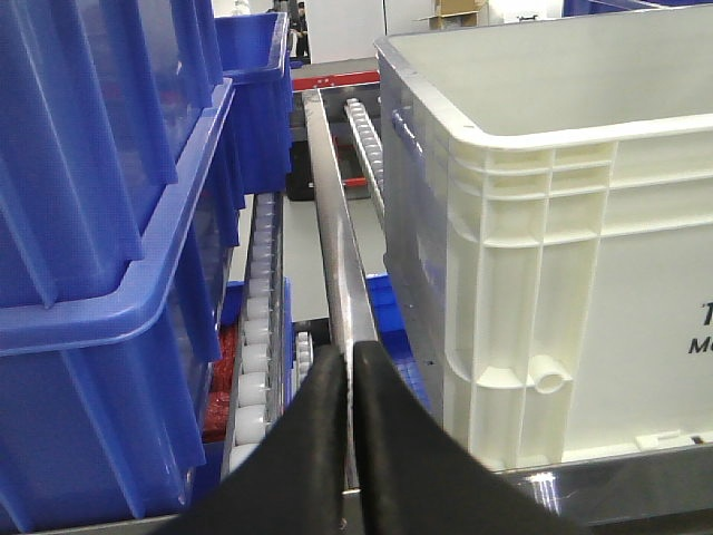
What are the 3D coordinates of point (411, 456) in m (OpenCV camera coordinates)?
(0.010, 0.030, 0.078)

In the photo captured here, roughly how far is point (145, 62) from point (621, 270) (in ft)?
0.934

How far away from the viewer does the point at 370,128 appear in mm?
1059

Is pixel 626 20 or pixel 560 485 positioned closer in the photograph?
pixel 560 485

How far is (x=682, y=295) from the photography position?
292 mm

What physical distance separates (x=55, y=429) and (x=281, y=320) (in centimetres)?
28.5

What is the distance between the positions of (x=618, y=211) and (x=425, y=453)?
0.216 metres

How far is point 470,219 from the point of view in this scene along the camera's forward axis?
0.869ft

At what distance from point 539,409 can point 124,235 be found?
0.804ft

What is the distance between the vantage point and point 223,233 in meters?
0.591

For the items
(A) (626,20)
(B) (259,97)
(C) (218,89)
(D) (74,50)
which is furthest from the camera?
(B) (259,97)

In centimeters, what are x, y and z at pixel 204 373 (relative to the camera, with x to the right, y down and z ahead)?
(-10.6, 10.2, 43.2)

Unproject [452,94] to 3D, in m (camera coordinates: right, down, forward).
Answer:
(0.104, -0.138, 0.509)

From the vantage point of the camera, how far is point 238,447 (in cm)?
40.5

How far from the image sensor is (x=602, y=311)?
0.947 ft

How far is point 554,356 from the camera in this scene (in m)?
0.302

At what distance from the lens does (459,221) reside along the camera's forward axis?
276mm

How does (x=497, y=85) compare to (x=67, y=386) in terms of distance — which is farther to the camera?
(x=497, y=85)

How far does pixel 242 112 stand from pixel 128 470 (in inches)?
19.95

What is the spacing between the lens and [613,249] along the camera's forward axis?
0.266 meters

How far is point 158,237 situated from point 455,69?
0.321 m

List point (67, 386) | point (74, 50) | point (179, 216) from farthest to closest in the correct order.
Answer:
point (179, 216) → point (67, 386) → point (74, 50)
